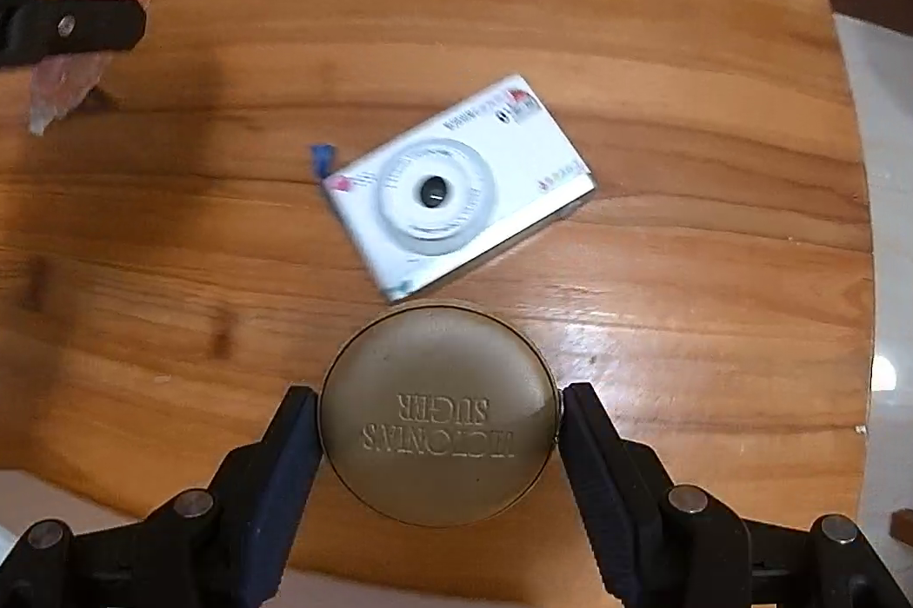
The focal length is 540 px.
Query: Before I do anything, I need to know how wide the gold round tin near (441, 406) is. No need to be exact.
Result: 5 cm
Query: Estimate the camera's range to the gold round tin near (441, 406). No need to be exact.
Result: 11 cm
